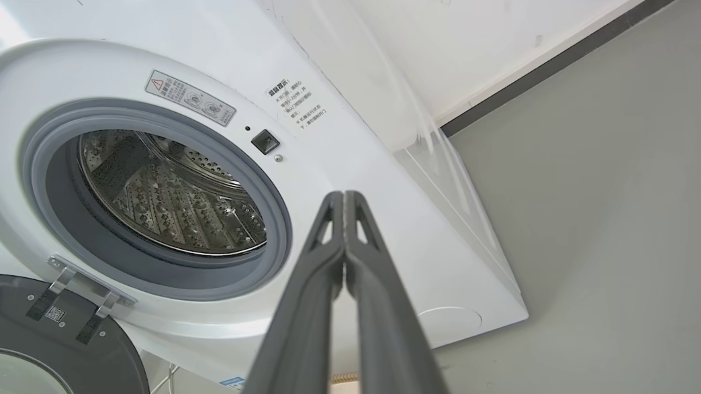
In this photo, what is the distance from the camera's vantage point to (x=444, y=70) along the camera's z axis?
860 mm

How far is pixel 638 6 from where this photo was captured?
73.6 cm

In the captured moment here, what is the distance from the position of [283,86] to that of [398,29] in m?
0.627

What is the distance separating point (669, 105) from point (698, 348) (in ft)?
1.456

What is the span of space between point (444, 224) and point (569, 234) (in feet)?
1.110

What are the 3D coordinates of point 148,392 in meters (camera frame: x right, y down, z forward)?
(-0.331, 0.321, 0.535)

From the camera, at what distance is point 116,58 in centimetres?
28.9

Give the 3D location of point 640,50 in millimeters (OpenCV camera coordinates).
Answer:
(643, -325, 718)

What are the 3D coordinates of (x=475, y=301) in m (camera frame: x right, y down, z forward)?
(0.180, 0.150, 0.490)

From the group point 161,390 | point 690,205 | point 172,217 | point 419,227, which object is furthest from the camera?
point 161,390

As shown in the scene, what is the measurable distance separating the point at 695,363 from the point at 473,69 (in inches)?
28.02

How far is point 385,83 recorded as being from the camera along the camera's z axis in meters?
0.523

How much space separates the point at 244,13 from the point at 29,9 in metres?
0.183

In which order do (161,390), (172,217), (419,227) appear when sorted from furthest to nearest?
(161,390) > (172,217) > (419,227)

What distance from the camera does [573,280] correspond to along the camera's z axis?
538 mm

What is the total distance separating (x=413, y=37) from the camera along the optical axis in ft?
2.654

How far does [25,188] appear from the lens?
0.397 metres

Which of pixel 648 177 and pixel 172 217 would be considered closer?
pixel 648 177

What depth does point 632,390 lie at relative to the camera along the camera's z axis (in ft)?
1.350

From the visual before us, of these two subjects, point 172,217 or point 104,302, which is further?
point 172,217

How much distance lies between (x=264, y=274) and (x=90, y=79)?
31.4 cm

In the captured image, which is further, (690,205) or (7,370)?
(690,205)

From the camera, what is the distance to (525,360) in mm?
513
